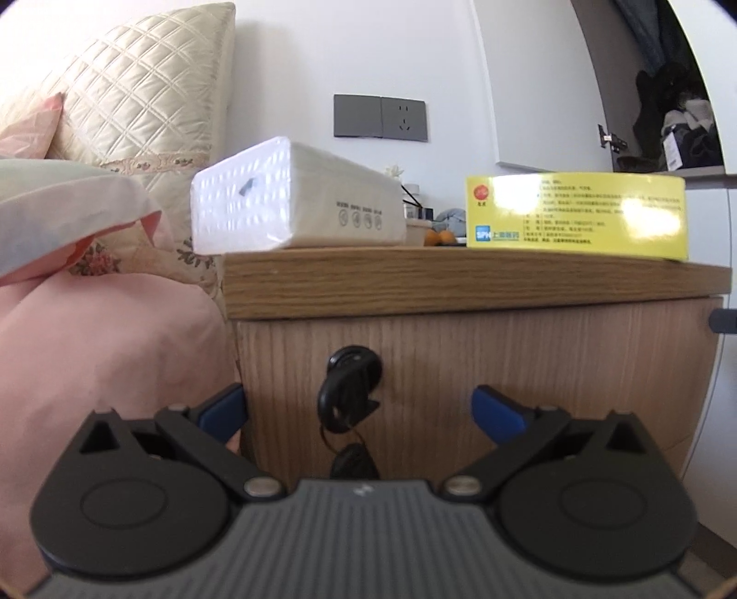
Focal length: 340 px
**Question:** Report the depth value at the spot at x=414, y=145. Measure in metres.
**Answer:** About 0.566 metres.

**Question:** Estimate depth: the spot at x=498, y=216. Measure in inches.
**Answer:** About 8.5 inches.

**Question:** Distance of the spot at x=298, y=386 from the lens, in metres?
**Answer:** About 0.135 metres.

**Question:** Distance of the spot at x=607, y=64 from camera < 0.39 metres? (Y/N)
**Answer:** N.

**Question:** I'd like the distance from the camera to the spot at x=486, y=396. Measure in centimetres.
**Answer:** About 12.3 centimetres.

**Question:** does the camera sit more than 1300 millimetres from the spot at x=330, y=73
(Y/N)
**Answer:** N.

